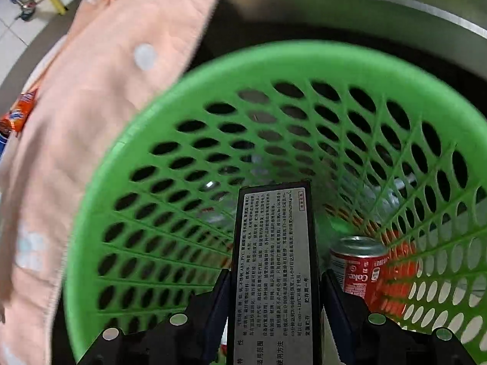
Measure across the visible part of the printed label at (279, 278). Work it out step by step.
Actual size ~ 3.4 cm
Endpoints: (237, 279), (310, 278)
Size in pixels = sqrt((310 - 237)**2 + (279 - 278)**2) = 73 px
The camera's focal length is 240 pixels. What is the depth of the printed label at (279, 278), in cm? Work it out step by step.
Distance from the camera = focal length * actual size / size in pixels = 240 * 3.4 / 73 = 11.2 cm
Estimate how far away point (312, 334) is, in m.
0.094
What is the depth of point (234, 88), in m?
0.126
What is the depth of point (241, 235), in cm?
12.2
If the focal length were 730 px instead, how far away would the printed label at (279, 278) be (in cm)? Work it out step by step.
Distance from the camera = focal length * actual size / size in pixels = 730 * 3.4 / 73 = 34.0 cm
